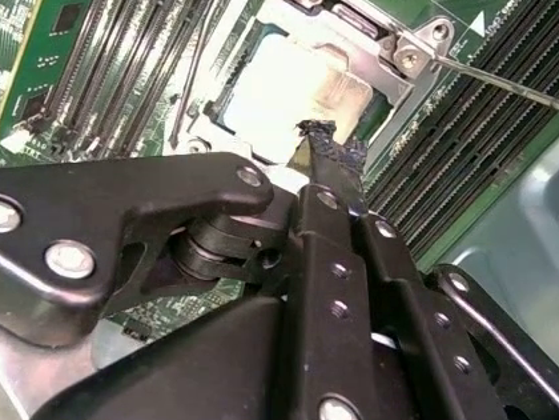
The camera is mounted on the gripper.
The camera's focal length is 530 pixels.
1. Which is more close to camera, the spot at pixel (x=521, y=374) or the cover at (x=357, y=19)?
the spot at pixel (x=521, y=374)
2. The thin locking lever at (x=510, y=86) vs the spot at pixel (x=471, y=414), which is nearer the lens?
the spot at pixel (x=471, y=414)
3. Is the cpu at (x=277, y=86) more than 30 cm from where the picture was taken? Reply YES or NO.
NO
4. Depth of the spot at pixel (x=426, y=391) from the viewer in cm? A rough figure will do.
roughly 8 cm
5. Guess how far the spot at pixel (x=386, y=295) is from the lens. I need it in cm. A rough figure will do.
roughly 10 cm
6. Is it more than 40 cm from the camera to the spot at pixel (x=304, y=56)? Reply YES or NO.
NO
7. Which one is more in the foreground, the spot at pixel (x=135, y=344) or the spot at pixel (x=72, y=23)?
the spot at pixel (x=72, y=23)
